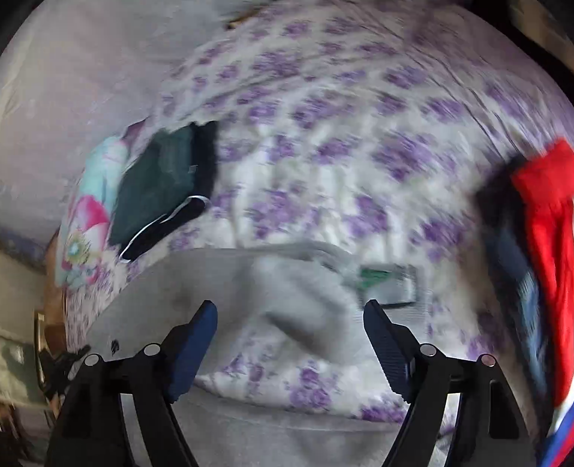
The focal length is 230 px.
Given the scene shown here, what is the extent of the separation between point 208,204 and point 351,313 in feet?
0.781

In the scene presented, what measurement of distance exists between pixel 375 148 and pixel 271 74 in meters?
0.247

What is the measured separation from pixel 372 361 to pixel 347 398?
0.041 meters

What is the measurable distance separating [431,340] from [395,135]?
8.45 inches

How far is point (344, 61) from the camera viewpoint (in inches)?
11.59

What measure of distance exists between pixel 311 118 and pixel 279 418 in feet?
1.207

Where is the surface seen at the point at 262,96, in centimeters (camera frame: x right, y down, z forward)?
(-4.3, -23.6, 34.7)

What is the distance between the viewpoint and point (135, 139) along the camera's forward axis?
0.578 meters

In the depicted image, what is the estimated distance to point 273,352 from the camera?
20.7 cm

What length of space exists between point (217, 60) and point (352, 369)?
0.540m

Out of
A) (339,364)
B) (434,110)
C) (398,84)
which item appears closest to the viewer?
(339,364)

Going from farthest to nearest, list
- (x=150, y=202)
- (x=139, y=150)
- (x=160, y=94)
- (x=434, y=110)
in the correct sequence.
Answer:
(x=139, y=150)
(x=160, y=94)
(x=150, y=202)
(x=434, y=110)

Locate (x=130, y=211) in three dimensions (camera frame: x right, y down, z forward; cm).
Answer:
(-29.9, -4.4, 36.8)

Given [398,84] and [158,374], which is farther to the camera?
[398,84]

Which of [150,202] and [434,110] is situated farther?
[150,202]

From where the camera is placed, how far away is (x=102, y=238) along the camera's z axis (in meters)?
0.452

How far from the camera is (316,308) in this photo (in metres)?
0.205

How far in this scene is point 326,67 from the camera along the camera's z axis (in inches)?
12.01

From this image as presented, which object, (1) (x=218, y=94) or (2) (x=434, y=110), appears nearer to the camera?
(2) (x=434, y=110)

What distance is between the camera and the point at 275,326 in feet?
0.709

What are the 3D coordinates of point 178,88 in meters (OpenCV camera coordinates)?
(-0.243, -0.327, 0.403)

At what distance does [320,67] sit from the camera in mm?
309

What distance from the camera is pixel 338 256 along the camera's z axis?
212mm
